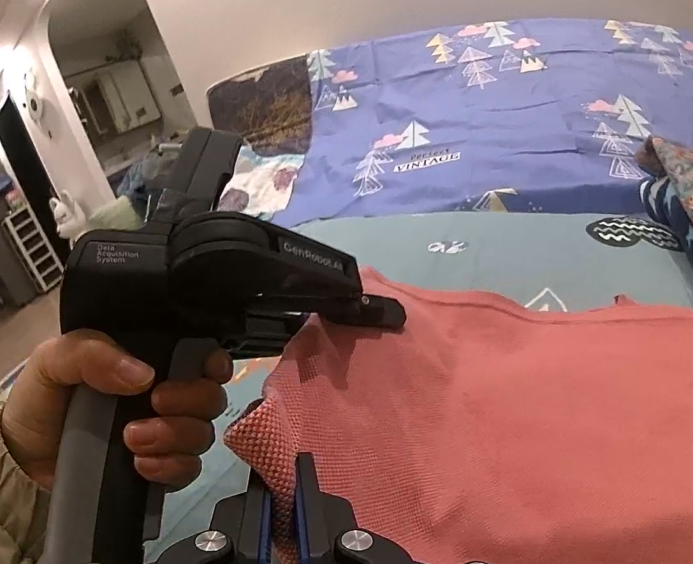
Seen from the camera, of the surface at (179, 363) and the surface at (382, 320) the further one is the surface at (382, 320).
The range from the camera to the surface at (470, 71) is 992 mm.
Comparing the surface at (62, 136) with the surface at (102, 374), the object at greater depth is the surface at (62, 136).
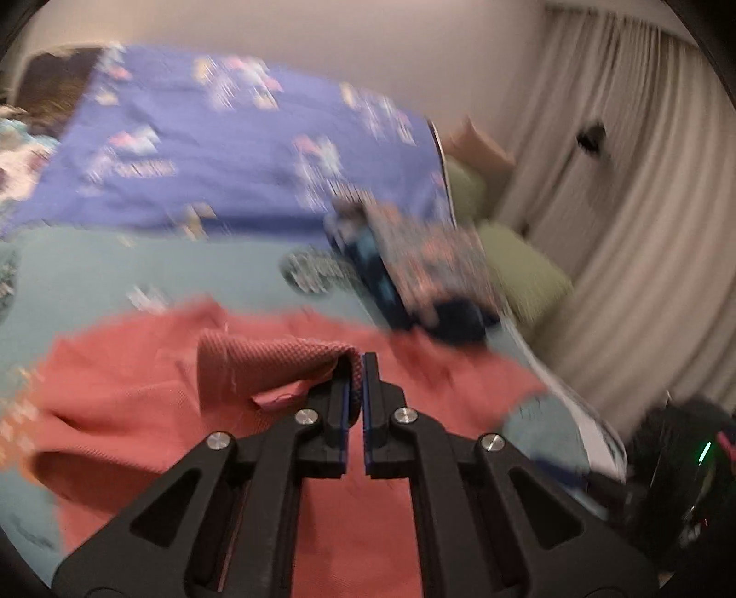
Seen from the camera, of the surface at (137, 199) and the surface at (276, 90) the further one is the surface at (276, 90).
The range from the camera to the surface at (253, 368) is 98 mm.
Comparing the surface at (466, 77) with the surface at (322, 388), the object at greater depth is the surface at (466, 77).
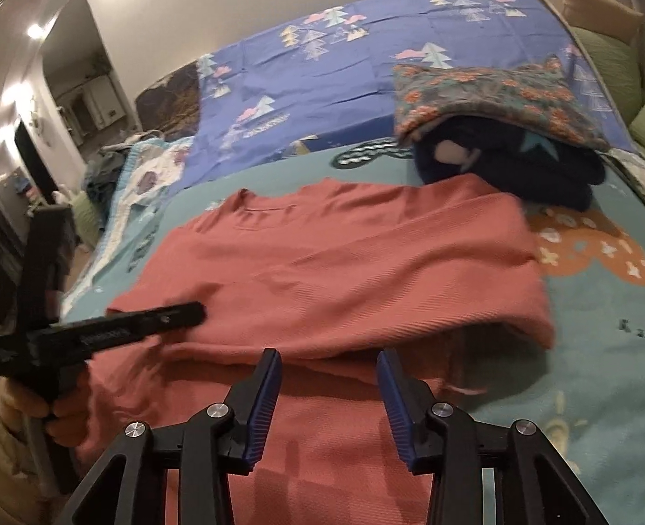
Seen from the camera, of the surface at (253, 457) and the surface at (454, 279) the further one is the surface at (454, 279).
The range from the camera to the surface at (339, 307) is 166 mm.
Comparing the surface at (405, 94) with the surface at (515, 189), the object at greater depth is the surface at (405, 94).
